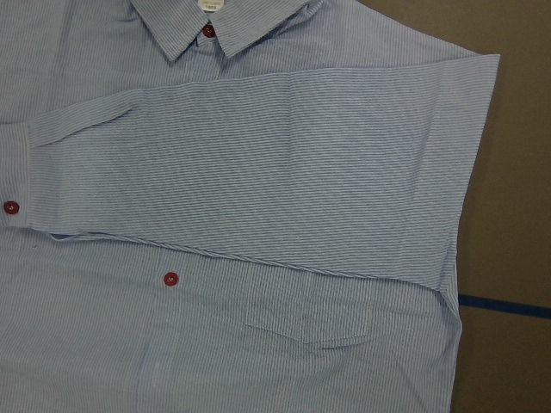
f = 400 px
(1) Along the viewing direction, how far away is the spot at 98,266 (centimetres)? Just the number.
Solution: 37.0
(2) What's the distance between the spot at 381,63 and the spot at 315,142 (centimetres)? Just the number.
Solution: 10.1
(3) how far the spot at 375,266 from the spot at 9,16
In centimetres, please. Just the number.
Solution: 43.1
